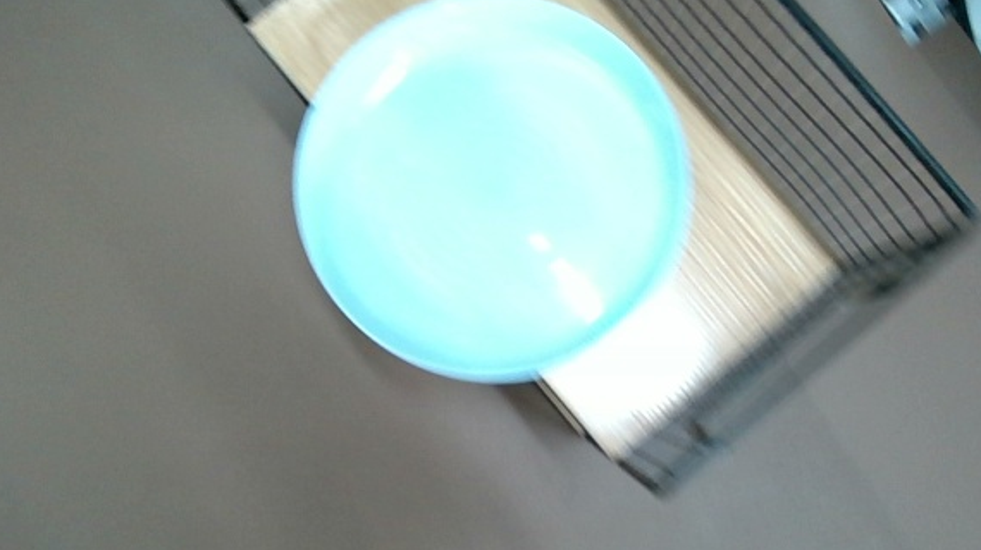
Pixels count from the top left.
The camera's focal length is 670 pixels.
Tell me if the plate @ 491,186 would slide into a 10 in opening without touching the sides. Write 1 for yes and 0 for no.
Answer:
1
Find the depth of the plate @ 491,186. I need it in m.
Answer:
0.329 m.
